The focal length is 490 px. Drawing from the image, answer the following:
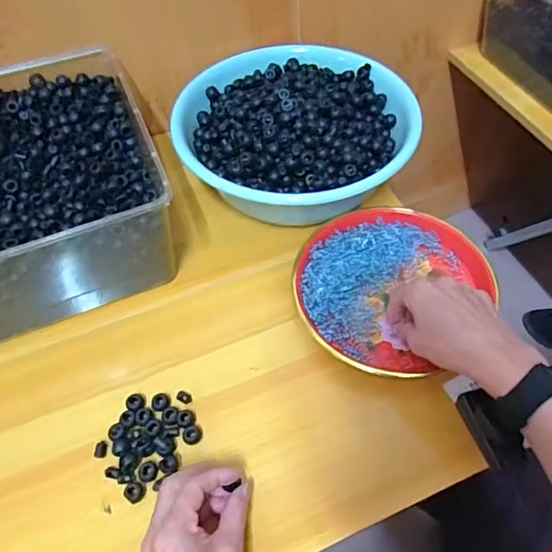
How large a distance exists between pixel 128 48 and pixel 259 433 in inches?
18.67

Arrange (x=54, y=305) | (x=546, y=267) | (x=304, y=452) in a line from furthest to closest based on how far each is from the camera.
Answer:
(x=546, y=267) > (x=54, y=305) > (x=304, y=452)

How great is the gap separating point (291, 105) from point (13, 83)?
312 mm

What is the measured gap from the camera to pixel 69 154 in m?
0.572

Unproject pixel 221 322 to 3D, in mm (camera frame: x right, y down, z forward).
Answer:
(-64, 55, 586)

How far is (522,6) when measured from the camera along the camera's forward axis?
27.86 inches

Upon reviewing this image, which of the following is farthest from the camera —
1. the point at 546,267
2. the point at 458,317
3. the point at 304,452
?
the point at 546,267

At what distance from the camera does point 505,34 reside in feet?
2.411

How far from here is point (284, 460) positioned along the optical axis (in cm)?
46.3

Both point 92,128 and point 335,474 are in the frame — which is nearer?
point 335,474

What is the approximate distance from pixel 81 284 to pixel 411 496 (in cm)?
37.5

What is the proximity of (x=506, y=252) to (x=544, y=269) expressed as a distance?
9.1 cm

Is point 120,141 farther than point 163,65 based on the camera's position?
No

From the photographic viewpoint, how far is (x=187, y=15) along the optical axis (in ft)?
1.954

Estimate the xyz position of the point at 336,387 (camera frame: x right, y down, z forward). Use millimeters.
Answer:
(62, 113, 498)

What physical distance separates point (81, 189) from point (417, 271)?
0.387 meters

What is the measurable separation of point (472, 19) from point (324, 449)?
2.195ft

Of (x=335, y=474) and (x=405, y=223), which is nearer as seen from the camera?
(x=335, y=474)

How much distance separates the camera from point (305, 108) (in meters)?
0.576

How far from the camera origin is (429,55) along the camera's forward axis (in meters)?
0.770

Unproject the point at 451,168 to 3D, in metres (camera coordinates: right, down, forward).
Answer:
(0.380, -0.232, 1.055)

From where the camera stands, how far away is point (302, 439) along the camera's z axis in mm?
474

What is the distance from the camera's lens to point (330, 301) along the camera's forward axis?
53.0 cm
